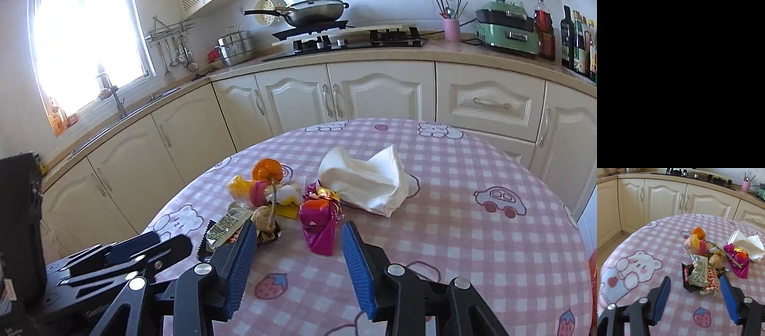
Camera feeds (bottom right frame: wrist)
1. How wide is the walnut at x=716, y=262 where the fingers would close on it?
0.030 meters
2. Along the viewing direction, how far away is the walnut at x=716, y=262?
0.204 meters
